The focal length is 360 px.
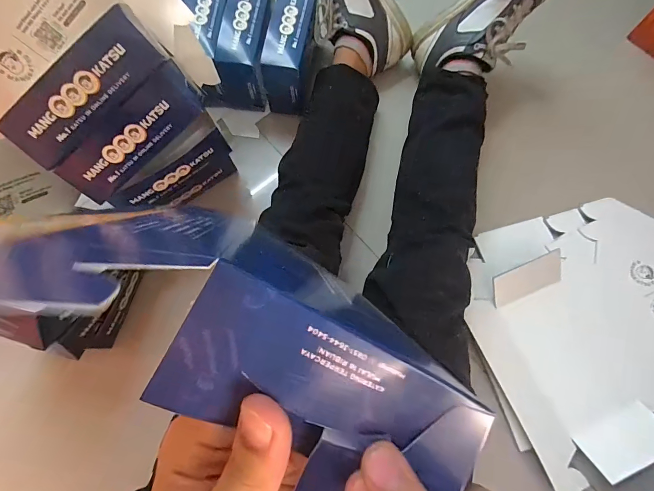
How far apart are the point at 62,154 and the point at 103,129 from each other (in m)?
0.055

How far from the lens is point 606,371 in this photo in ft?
1.705

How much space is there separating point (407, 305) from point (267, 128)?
399 millimetres

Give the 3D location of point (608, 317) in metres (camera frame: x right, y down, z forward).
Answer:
(0.405, 0.104, 0.534)

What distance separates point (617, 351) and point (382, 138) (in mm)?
463

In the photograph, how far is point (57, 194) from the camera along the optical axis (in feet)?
1.588

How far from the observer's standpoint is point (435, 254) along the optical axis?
0.438 metres

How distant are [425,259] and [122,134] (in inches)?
14.99

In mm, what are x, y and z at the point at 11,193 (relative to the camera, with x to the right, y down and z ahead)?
(-389, -64, 421)

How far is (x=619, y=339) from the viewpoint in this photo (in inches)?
20.84

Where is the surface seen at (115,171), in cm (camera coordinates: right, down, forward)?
(-24.9, -8.7, 40.7)

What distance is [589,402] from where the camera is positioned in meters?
0.505

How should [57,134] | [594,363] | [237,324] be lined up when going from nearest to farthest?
[237,324] < [57,134] < [594,363]

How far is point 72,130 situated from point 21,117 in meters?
0.043

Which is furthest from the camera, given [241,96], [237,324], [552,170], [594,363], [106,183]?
[552,170]

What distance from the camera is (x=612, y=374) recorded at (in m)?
0.519

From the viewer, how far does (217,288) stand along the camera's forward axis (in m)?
0.108

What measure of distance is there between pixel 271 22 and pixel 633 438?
2.487 feet

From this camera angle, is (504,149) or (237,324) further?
(504,149)

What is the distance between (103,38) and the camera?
330mm

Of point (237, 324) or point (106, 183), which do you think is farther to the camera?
point (106, 183)

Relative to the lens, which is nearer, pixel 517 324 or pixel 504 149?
pixel 517 324

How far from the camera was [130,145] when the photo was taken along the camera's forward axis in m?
0.396
